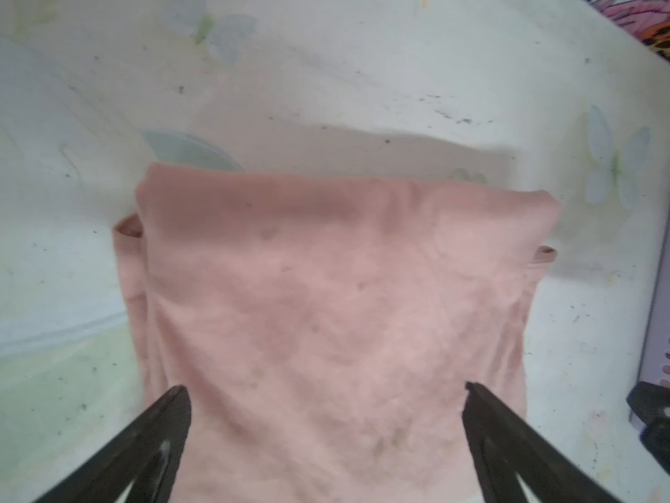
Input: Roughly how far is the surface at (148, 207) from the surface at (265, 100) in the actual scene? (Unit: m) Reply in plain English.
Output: distance from the surface at (148, 207) to the surface at (265, 100) is roughly 0.087 meters
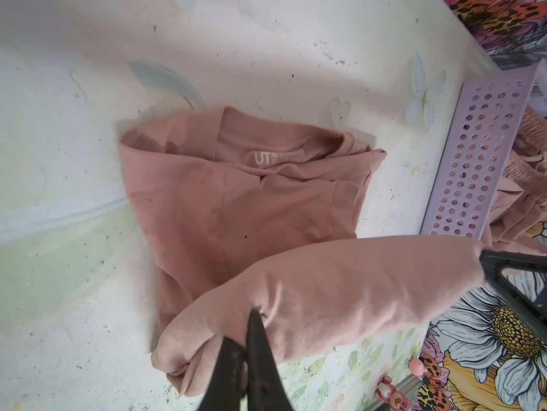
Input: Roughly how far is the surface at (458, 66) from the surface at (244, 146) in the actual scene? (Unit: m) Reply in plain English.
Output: distance from the surface at (458, 66) to the surface at (244, 146) is roughly 0.419 meters
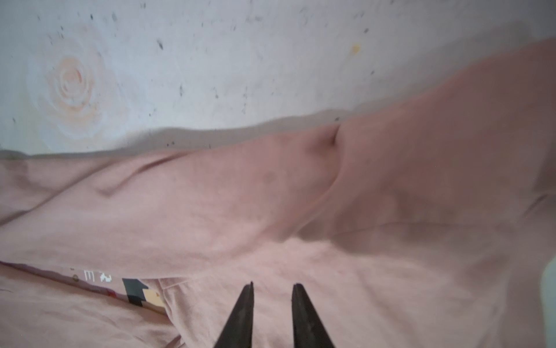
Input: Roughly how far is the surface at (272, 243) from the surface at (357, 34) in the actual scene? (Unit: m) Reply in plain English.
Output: distance from the surface at (272, 243) to the surface at (357, 34) is roughly 0.124 meters
